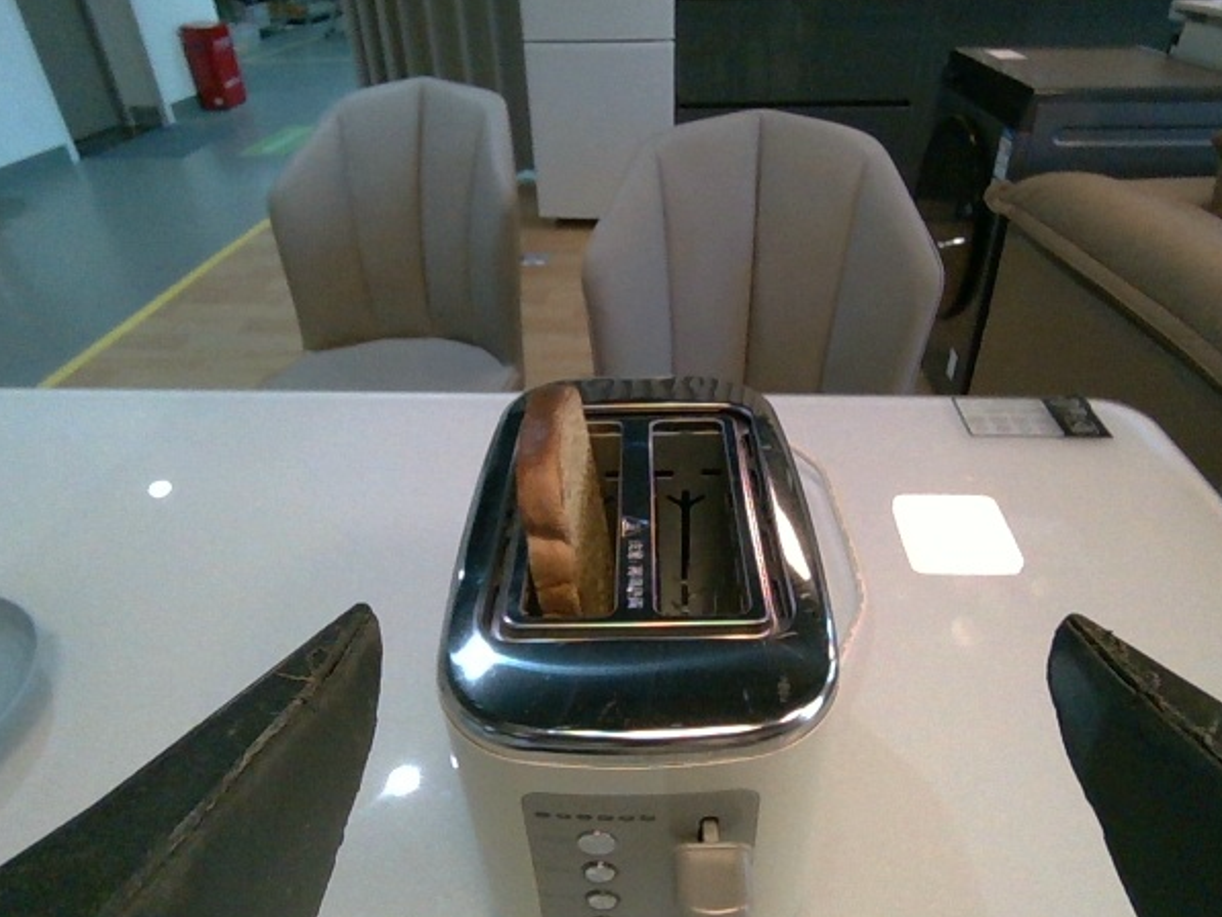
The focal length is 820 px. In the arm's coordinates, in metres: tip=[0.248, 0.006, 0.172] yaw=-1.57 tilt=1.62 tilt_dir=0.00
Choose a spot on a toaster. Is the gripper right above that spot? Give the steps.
Toaster: pixel (635, 746)
Where the gripper would land: below the picture
Gap right in the picture ≈ -0.015 m
Gap up in the picture ≈ 0.118 m
Picture right, in the arm's axes = (cos(yaw), sin(yaw)) = (cos(-1.57), sin(-1.57)) = (0.001, -1.000)
Picture up, in the arm's axes = (-sin(yaw), cos(yaw)) = (1.000, 0.001)
Move = gap right * picture right + gap up * picture up = -0.015 * (0.001, -1.000) + 0.118 * (1.000, 0.001) = (0.118, 0.015) m
New position = tip + move = (0.248, 0.006) + (0.118, 0.015) = (0.366, 0.021) m
Distance to move = sqrt(0.118^2 + 0.015^2) = 0.119 m
Lined up (within 0.02 m)? 0.119 >= 0.02, so no
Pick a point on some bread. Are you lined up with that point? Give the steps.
Bread: pixel (557, 488)
Where the gripper would land: below the picture
Gap right in the picture ≈ -0.047 m
Gap up in the picture ≈ 0.213 m
Picture right, in the arm's axes = (cos(yaw), sin(yaw)) = (cos(-1.57), sin(-1.57)) = (0.001, -1.000)
Picture up, in the arm's axes = (-sin(yaw), cos(yaw)) = (1.000, 0.001)
Move = gap right * picture right + gap up * picture up = -0.047 * (0.001, -1.000) + 0.213 * (1.000, 0.001) = (0.213, 0.047) m
New position = tip + move = (0.248, 0.006) + (0.213, 0.047) = (0.461, 0.053) m
Distance to move = sqrt(0.213^2 + 0.047^2) = 0.218 m
Lined up (within 0.02 m)? 0.218 >= 0.02, so no
